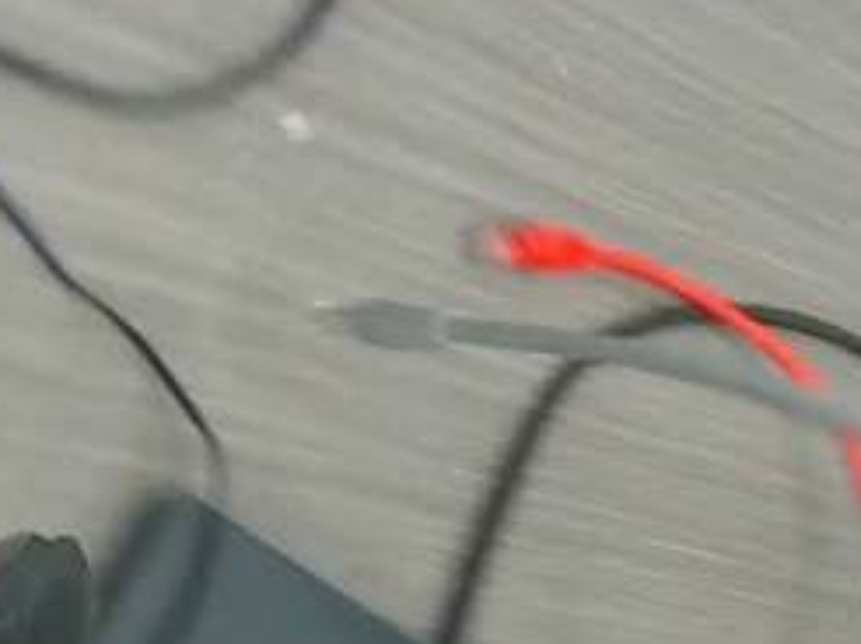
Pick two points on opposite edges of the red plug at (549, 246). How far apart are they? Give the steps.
True size ≈ 4.3 cm
Endpoints: (470, 246), (596, 246)
Apparent size = 596 - 470 = 126 px
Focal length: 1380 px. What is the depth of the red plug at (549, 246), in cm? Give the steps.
Depth = focal length * true size / apparent size = 1380 * 4.3 / 126 = 47.1 cm
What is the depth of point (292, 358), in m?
0.40
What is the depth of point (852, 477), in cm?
52.6
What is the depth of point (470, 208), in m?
0.44
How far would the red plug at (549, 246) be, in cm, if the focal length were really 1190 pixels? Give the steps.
Depth = focal length * true size / apparent size = 1190 * 4.3 / 126 = 40.6 cm
